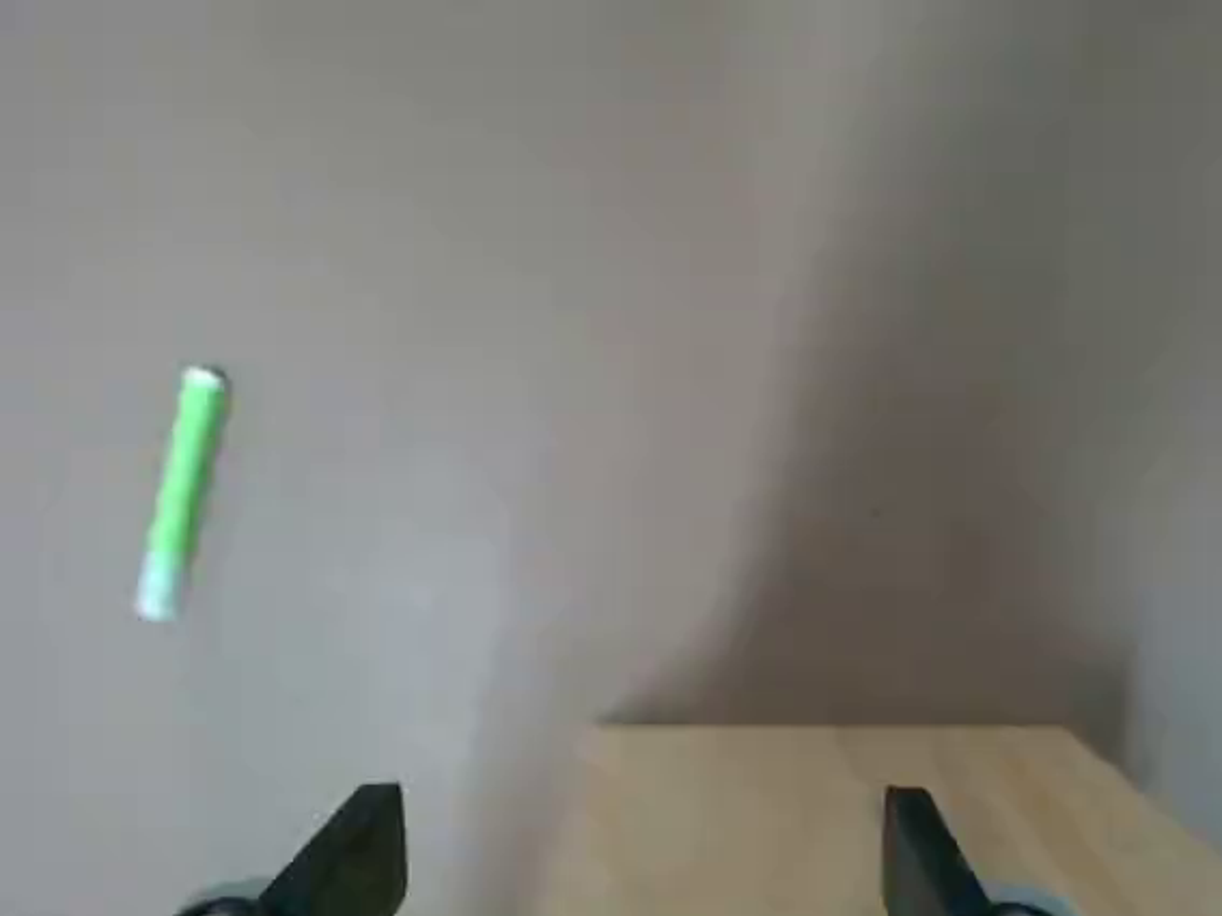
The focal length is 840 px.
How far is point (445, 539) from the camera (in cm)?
41.8
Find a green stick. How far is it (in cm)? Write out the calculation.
Position in the image: (186, 494)
Endpoints: (152, 622), (211, 367)
Span in the image = sqrt((211 - 152)**2 + (622 - 367)**2) = 262 px
Real span ~ 13.3 cm
Depth = focal length * real span / span in the image = 840 * 13.3 / 262 = 42.6 cm
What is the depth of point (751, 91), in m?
0.388
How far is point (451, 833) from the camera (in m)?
0.438
